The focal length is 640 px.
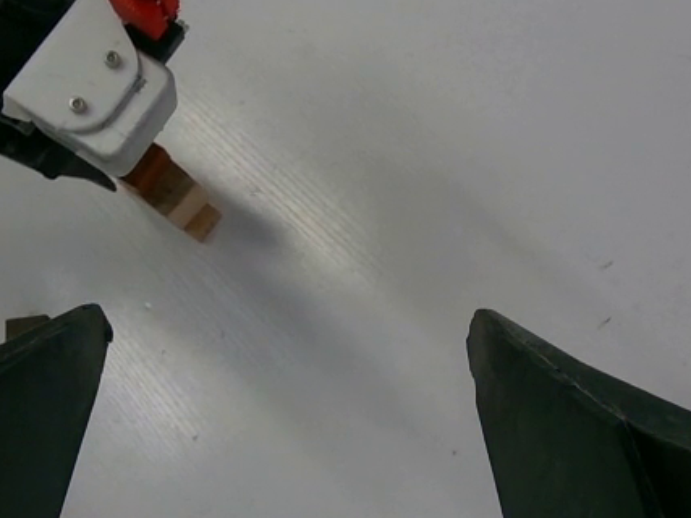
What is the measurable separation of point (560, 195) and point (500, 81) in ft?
0.297

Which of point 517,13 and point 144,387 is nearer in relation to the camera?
point 144,387

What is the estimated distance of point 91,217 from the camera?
0.445 meters

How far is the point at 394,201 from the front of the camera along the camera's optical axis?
1.415ft

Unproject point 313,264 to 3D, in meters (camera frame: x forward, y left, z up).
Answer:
(0.425, 0.022, -0.004)

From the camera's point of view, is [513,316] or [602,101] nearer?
[513,316]

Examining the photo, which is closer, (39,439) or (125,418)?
(39,439)

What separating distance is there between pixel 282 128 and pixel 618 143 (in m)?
0.228

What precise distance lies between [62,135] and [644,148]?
36.6cm

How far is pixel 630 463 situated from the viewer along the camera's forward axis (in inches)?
3.01

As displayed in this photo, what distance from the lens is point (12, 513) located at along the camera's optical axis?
103 millimetres

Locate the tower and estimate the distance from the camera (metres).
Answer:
[183, 204], 0.398 metres

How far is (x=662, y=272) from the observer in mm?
408

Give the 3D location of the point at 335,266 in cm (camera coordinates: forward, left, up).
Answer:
(42.4, 0.7, -0.5)

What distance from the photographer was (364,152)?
441 millimetres

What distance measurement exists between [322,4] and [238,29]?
2.61 inches

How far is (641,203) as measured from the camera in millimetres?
419

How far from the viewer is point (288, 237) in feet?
1.412
